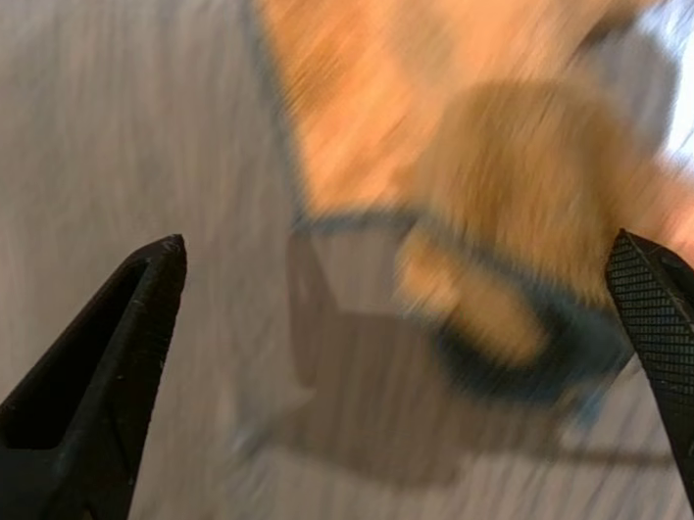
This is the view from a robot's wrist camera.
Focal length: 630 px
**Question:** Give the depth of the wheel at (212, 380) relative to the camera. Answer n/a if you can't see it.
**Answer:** n/a

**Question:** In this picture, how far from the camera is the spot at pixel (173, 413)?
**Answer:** 25.5cm

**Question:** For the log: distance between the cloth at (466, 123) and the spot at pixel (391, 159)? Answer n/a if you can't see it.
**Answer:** 2.6cm

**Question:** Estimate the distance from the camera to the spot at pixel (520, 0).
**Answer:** 17.2cm

